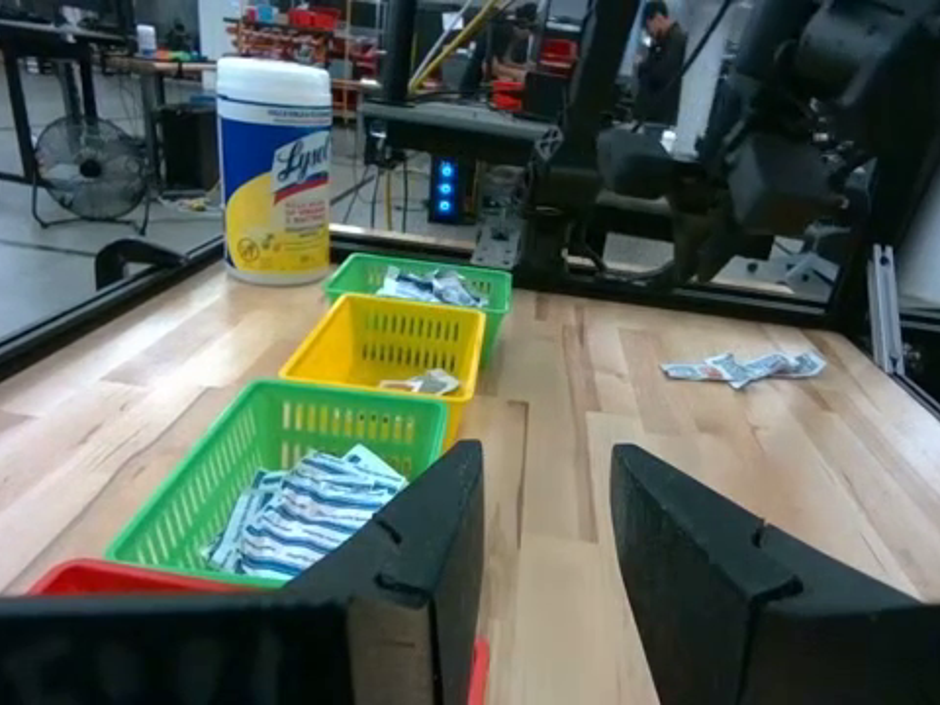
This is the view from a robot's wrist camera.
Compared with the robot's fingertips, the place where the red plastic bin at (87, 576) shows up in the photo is lower.
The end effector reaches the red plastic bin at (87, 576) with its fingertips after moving 6.2 inches left, 3.8 inches down and 3.5 inches forward.
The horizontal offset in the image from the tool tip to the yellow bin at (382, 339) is 4.0 inches left.
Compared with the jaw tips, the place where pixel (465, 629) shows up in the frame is lower.
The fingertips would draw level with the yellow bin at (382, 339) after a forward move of 15.4 inches.
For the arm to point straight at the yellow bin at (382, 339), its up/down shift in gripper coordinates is 4.2 inches down.
